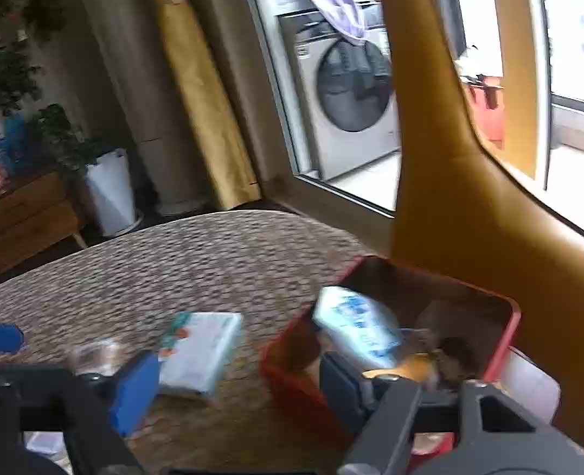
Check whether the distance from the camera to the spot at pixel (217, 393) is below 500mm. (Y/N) Y.
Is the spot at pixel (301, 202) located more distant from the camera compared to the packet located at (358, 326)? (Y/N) Y.
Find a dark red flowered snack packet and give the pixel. I can't find the dark red flowered snack packet in this picture.
